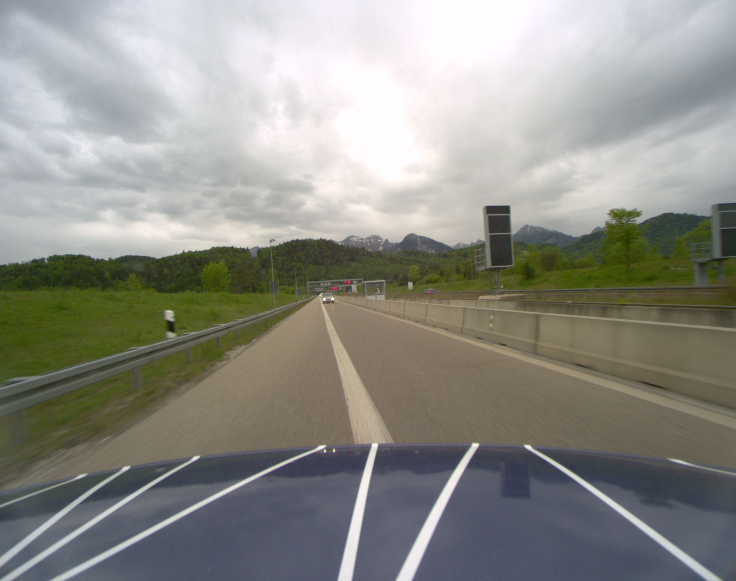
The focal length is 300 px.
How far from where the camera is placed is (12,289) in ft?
52.3

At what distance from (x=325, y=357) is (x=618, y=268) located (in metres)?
38.5

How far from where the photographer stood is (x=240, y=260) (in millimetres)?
60945

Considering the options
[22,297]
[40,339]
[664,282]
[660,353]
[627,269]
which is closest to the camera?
[660,353]

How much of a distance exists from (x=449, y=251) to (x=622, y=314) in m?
60.3

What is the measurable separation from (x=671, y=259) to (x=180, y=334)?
4247 cm

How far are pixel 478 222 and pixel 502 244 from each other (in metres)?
1.70

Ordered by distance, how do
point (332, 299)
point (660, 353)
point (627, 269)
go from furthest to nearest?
point (332, 299) > point (627, 269) > point (660, 353)

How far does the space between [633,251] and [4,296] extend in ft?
170

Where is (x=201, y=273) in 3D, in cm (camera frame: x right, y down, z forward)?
(-2850, -290, 5201)

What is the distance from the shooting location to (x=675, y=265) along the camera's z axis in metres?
27.0

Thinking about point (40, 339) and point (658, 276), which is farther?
point (658, 276)

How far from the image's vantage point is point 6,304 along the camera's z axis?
12807 millimetres

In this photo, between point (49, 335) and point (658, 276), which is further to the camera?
point (658, 276)

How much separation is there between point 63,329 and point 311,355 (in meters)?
10.2

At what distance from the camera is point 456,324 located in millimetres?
10242

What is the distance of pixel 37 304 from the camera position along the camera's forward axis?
13643 mm

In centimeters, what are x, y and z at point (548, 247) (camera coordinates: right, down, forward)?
(2859, -678, 4624)

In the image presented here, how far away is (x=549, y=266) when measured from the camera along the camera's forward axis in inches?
1824

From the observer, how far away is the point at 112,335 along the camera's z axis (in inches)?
456

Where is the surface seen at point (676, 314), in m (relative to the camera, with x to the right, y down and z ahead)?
(7.51, 0.59, 7.02)

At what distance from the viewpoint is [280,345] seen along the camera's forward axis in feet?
32.6

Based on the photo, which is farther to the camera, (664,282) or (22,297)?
(664,282)
